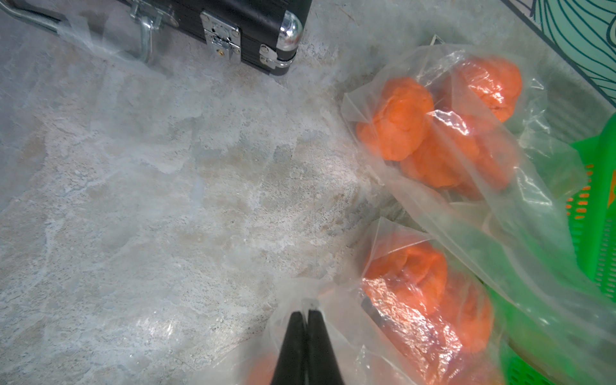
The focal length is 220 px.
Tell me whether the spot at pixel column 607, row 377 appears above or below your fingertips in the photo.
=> below
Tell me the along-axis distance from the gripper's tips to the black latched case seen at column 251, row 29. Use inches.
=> 4.6in
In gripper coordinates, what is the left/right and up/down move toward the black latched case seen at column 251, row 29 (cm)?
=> left 3.6cm; up 11.6cm
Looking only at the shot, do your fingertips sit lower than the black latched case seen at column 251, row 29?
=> yes
